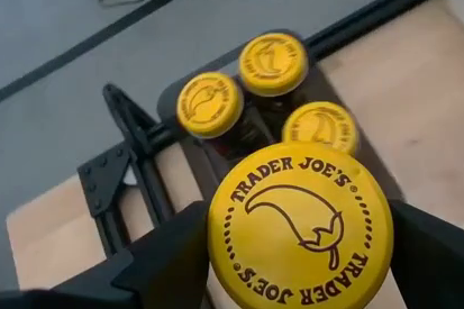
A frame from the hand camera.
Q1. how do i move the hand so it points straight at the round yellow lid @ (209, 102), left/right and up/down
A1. Move the gripper 0.05 meters left and 0.00 meters up.

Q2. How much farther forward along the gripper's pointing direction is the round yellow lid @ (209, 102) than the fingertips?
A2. That'd be 0.16 meters.

